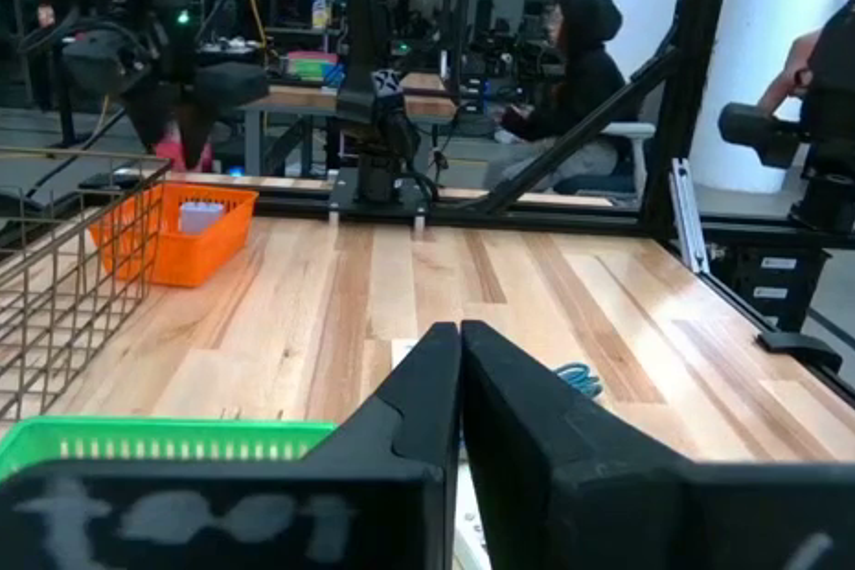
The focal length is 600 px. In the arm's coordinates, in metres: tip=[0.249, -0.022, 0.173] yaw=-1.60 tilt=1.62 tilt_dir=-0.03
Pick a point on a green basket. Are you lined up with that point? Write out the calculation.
Green basket: pixel (48, 438)
Spot straight below the gripper: below the image
Offset right in the image ≈ -0.170 m
Offset up in the image ≈ 0.137 m
Image right, in the arm's axes = (cos(yaw), sin(yaw)) = (cos(-1.60), sin(-1.60)) = (-0.029, -1.000)
Image up, in the arm's axes = (-sin(yaw), cos(yaw)) = (1.000, -0.029)
Move = offset right × image right + offset up × image up = -0.170 × (-0.029, -1.000) + 0.137 × (1.000, -0.029) = (0.142, 0.166) m
Target = tip + move = (0.249, -0.022) + (0.142, 0.166) = (0.391, 0.144) m
Distance to move = √(0.142² + 0.166²) = 0.218 m
Lined up (within 0.02 m)? 0.218 ≥ 0.02, so no
